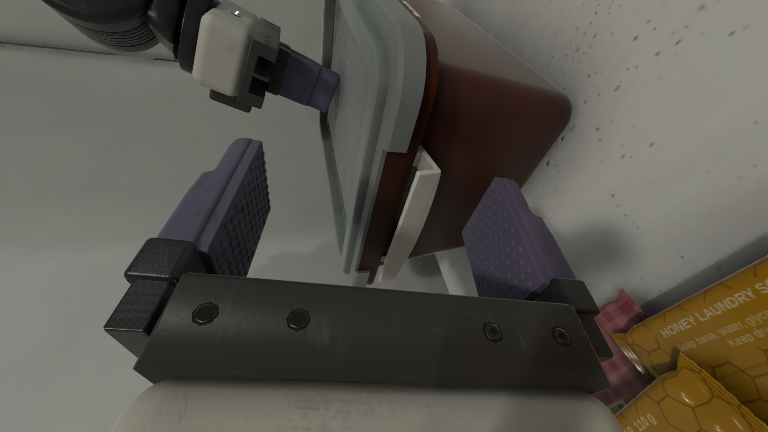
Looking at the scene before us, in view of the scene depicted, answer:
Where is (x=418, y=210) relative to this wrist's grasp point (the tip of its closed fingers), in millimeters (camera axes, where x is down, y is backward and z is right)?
(7, -39, 23)

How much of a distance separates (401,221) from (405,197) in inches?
0.83

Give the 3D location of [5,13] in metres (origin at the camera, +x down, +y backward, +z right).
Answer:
(-0.367, -0.527, -0.685)

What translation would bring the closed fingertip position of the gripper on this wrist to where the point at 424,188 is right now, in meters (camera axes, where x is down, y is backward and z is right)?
(-0.005, -0.025, 0.025)

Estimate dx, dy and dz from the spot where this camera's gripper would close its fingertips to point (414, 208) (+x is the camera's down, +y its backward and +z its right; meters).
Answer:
(0.006, -0.036, 0.020)

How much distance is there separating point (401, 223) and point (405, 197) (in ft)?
0.07

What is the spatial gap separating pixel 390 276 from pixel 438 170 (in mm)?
102

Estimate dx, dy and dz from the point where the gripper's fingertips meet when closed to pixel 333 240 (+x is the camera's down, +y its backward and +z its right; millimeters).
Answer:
(46, -299, -72)

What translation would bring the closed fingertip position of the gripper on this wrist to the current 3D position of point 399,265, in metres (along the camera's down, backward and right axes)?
(0.047, -0.083, 0.014)

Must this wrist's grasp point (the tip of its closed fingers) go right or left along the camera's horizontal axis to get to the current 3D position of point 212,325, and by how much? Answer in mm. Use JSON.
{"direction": "left", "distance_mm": 30}

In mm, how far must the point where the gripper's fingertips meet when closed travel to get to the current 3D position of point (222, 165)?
62

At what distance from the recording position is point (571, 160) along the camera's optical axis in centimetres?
20.0

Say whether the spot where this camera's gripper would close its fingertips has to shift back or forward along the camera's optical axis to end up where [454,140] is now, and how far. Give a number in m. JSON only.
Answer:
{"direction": "forward", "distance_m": 0.045}

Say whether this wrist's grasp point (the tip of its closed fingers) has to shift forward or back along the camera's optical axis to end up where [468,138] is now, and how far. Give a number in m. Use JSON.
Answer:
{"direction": "forward", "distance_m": 0.047}

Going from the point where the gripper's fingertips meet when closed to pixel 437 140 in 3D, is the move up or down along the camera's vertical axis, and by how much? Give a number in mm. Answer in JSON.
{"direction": "up", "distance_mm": 34}

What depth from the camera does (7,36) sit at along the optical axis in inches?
21.71

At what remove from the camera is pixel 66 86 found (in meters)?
0.52

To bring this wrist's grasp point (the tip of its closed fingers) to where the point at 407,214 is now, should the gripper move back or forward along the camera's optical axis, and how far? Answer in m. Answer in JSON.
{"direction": "forward", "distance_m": 0.037}

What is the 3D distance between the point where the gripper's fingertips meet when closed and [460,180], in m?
0.10

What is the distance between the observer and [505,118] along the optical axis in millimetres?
176
